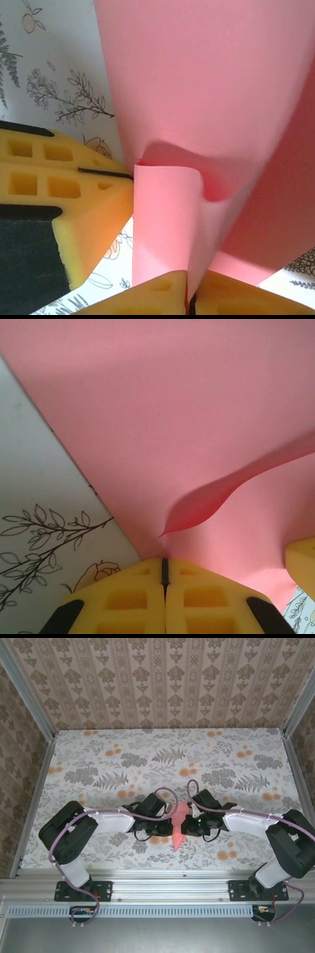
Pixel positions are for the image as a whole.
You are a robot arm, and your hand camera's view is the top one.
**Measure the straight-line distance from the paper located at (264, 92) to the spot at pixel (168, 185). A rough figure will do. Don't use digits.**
Two inches.

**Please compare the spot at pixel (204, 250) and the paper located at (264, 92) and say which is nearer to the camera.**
The paper located at (264, 92).

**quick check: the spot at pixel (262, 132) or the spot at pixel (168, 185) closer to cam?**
The spot at pixel (262, 132).

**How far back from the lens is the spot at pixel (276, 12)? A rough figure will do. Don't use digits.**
Three inches.

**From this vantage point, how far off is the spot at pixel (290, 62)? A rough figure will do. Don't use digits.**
Three inches.

